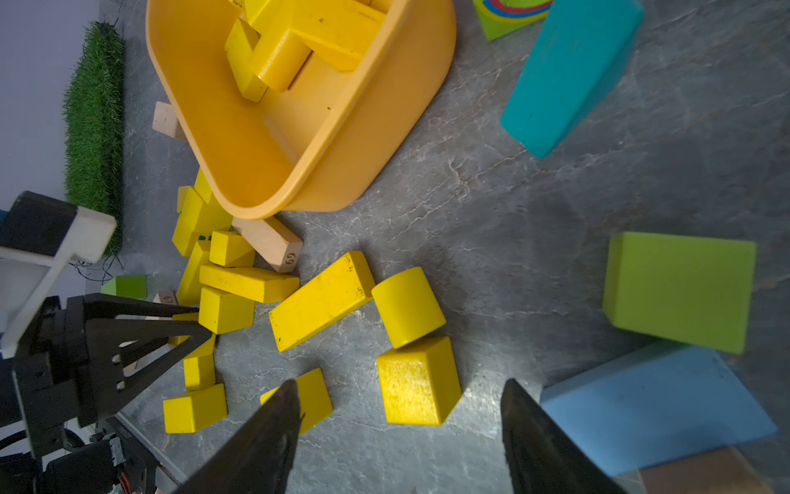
A tool is carried from the cylinder at (x=408, y=305) straight over to the light blue block at (x=654, y=410). Does it head right or left in the picture? Return JSON. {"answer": "right"}
Comparing closeness to the camera, which of these claims is a mistake: the yellow block at (x=418, y=380) is nearer or the green block at (x=680, y=291) is nearer? Return JSON. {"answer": "the yellow block is nearer"}
Using a depth slice that isolates whichever of the green block at (x=680, y=291) and the cylinder at (x=408, y=305) is nearer, would the slice contain the cylinder at (x=408, y=305)? Return JSON. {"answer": "no"}
If this photo were mirrored by mistake, on which side of the green block at (x=680, y=291) would the yellow block at (x=418, y=380) appear, left or right? Return JSON. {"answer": "right"}
After a 90-degree counterclockwise rotation of the image, is the yellow block at (x=418, y=380) positioned above or below the light blue block at (x=654, y=410)? Return JSON. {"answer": "below"}
If someone behind the camera can't find the green block at (x=680, y=291), should I say check to the left or right of the cylinder at (x=408, y=305)? Return JSON. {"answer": "right"}
